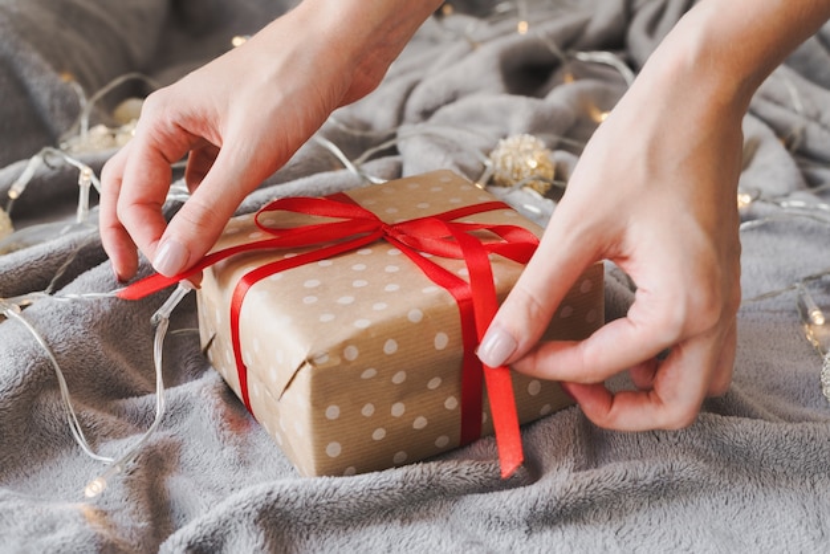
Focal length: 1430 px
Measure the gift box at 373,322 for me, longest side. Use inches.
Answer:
6.5 inches
